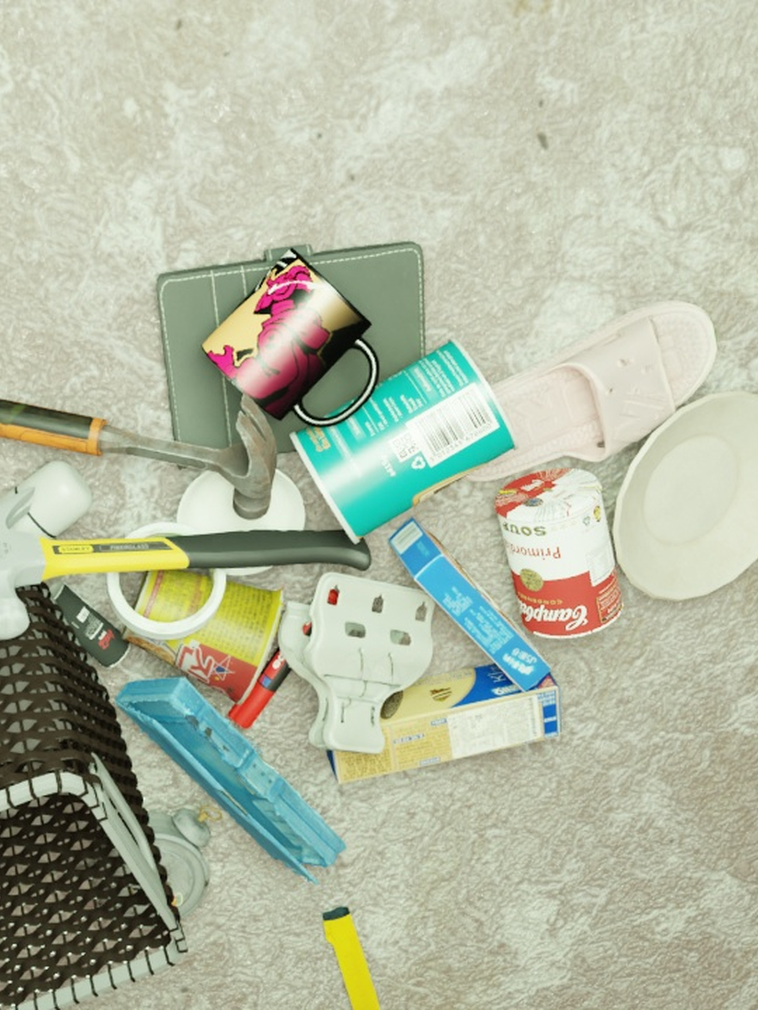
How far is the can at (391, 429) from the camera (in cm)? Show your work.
Edge pixels: (319, 490), (491, 386)
Real span across the view ≈ 15.5 cm
Span in pixels = √((491 - 319)² + (490 - 386)²) = 201 px
Focal length ≈ 1290 px
Depth = focal length · real span / span in pixels = 1290 · 15.5 / 201 = 99.5 cm
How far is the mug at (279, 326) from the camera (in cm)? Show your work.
Edge pixels: (246, 297), (360, 408)
Real span across the view ≈ 11.7 cm
Span in pixels = √((360 - 246)² + (408 - 297)²) = 159 px
Depth = focal length · real span / span in pixels = 1290 · 11.7 / 159 = 94.9 cm
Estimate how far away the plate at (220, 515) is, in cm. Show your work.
Edge pixels: (176, 522), (306, 522)
Real span across the view ≈ 10.7 cm
Span in pixels = 306 - 176 = 130 px
Depth = focal length · real span / span in pixels = 1290 · 10.7 / 130 = 106.2 cm
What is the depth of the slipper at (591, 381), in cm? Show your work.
Edge pixels: (467, 476), (717, 342)
Real span across the view ≈ 22.9 cm
Span in pixels = √((717 - 467)² + (476 - 342)²) = 284 px
Depth = focal length · real span / span in pixels = 1290 · 22.9 / 284 = 104.0 cm
